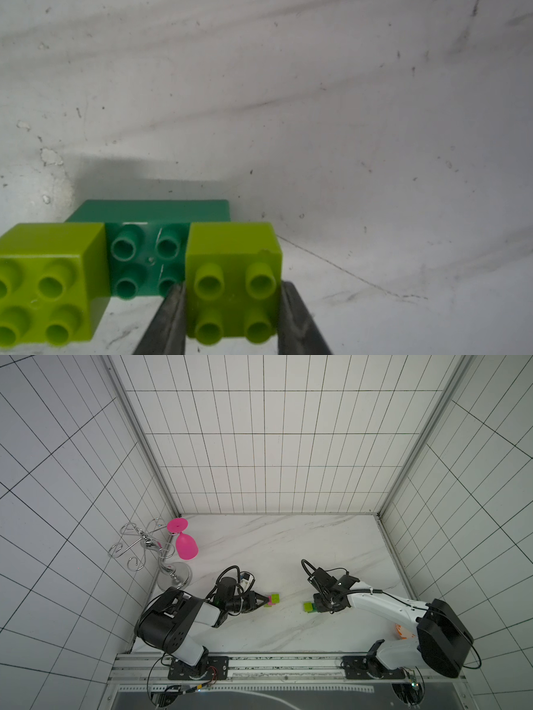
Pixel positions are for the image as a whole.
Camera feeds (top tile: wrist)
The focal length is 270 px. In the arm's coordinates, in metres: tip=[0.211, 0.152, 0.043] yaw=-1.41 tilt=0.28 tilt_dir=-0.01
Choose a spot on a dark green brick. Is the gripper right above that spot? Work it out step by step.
Dark green brick: pixel (149, 213)
Spot straight below the gripper: (237, 298)
Error right in the image ≈ -0.034 m
Error up in the image ≈ 0.022 m
Image right, in the arm's axes = (cos(yaw), sin(yaw)) = (cos(-1.41), sin(-1.41)) = (0.160, -0.987)
Image up, in the arm's axes = (-sin(yaw), cos(yaw)) = (0.987, 0.160)
Move = error right × image right + error up × image up = -0.034 × (0.160, -0.987) + 0.022 × (0.987, 0.160) = (0.016, 0.037) m
Target = tip + move = (0.211, 0.152) + (0.016, 0.037) = (0.227, 0.189) m
Distance to move = √(0.016² + 0.037²) = 0.040 m
Lined up (within 0.02 m)? 0.040 ≥ 0.02, so no
